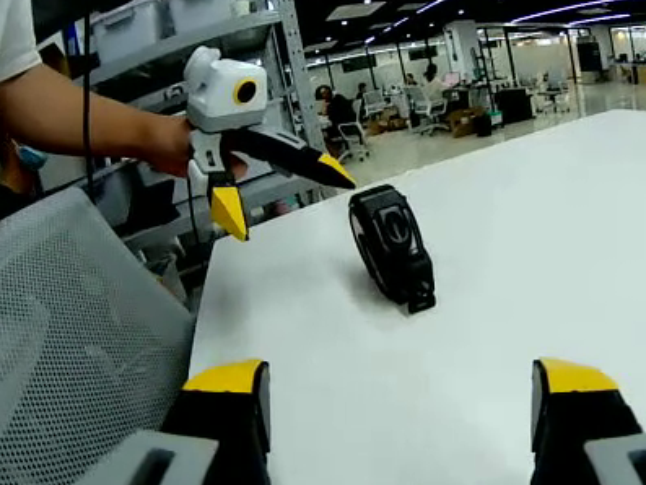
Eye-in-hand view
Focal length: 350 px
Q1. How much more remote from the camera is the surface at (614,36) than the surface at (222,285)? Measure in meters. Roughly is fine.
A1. 2.96

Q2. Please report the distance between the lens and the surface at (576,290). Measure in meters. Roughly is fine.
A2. 0.20

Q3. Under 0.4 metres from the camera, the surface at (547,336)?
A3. Yes.

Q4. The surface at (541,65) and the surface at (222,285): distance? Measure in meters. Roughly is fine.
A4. 5.73

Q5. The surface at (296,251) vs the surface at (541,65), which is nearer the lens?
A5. surface at (296,251)

